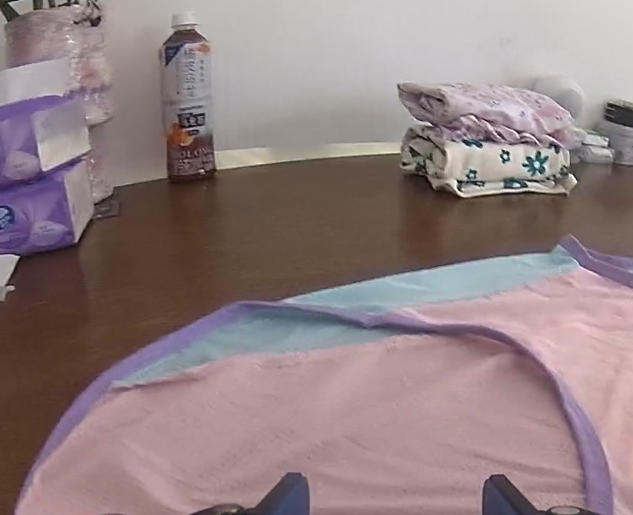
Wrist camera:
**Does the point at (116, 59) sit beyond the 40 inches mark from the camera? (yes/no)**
no

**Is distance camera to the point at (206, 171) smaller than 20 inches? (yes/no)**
no

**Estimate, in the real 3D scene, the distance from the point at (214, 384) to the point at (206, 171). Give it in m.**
0.442 metres

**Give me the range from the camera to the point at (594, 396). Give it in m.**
0.234 metres

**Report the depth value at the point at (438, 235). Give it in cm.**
44.5 centimetres

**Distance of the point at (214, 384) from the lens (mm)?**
257 millimetres

